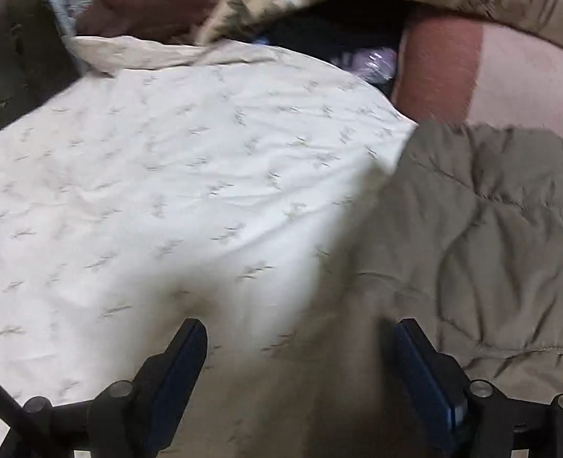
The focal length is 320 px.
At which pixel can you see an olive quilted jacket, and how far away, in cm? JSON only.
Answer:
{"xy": [512, 245], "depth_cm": 13.0}

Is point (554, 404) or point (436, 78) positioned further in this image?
point (436, 78)

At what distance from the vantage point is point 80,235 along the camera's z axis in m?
0.246

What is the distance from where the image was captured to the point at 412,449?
87 millimetres

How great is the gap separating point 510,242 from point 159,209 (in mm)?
261

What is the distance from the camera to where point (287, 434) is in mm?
158

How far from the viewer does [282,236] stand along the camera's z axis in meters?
0.253

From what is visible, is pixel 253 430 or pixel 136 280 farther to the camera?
pixel 136 280

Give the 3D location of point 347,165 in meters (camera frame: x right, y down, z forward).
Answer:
(0.065, -0.064, 0.312)

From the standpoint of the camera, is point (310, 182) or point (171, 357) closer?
point (171, 357)

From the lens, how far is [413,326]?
0.101 meters

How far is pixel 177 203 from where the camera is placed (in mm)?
273

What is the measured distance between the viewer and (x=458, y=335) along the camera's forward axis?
0.368ft

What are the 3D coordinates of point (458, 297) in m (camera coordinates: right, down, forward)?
(0.077, 0.029, 0.124)

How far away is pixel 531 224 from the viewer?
13.3cm

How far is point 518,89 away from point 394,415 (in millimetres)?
430

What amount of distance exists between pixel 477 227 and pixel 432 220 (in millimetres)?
25

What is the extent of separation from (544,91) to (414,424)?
44.8 centimetres
